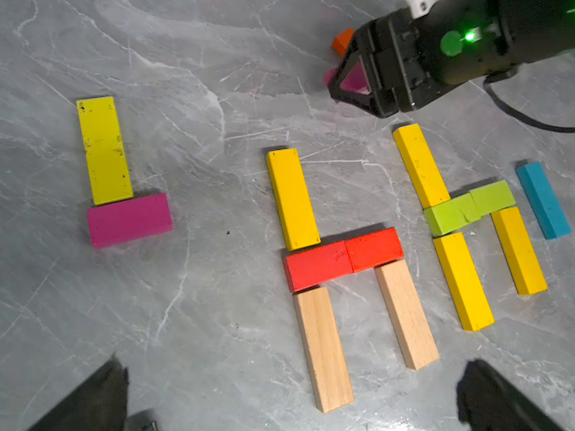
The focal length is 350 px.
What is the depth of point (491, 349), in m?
0.357
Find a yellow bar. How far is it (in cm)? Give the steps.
Location: (97, 110)
Edge pixels: (93, 98), (114, 201)
Apparent size = √((114 − 93)² + (201 − 98)²) = 105 px
Physical size ≈ 8.8 cm
Distance from the camera = focal length × physical size / apparent size = 350 × 8.8 / 105 = 29.3 cm
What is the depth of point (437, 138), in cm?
42.3
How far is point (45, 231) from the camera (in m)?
0.270
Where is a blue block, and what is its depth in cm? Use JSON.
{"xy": [546, 207], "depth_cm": 42.3}
